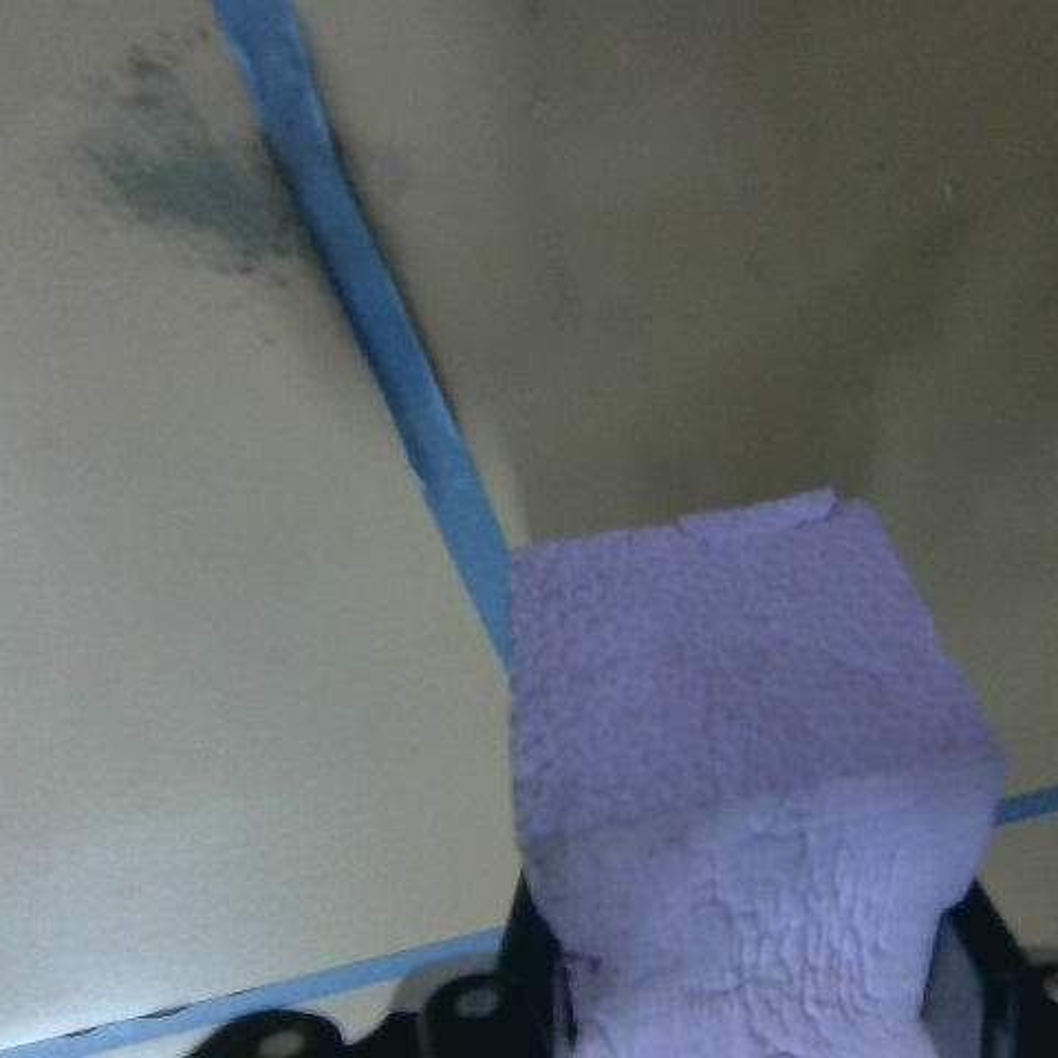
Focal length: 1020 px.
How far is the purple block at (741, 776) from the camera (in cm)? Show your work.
Real size ≈ 5.6 cm
Edges: (517, 782), (1004, 770)
Size in the image = √((1004 - 517)² + (782 - 770)²) = 487 px
Depth = focal length · real size / size in the image = 1020 · 5.6 / 487 = 11.7 cm
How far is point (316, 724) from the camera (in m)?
0.200
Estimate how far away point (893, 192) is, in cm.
15.4
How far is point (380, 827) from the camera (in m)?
0.219
